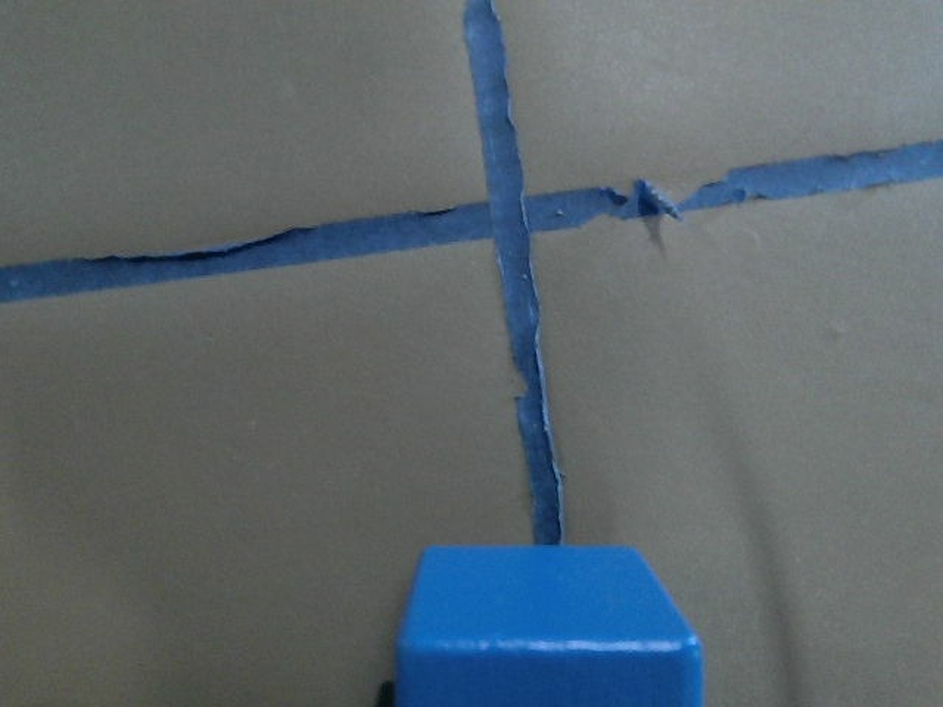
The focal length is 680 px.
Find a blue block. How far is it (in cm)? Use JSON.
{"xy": [509, 626], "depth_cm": 12.5}
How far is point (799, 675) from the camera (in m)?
0.176
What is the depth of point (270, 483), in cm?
18.1
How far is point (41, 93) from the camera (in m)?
0.185
